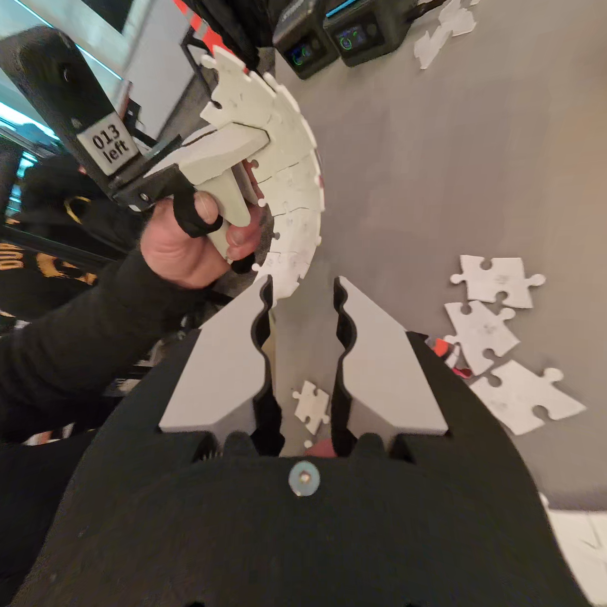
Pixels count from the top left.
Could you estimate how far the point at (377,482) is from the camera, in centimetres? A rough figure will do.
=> Its depth is about 5 cm.
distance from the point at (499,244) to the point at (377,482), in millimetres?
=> Roughly 149 mm.
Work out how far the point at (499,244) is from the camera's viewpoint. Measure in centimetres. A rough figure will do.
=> Its depth is about 14 cm.
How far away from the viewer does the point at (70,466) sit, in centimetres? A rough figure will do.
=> About 27 cm from the camera.
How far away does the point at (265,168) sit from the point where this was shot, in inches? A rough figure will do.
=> 6 in or so.
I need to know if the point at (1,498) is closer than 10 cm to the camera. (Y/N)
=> N
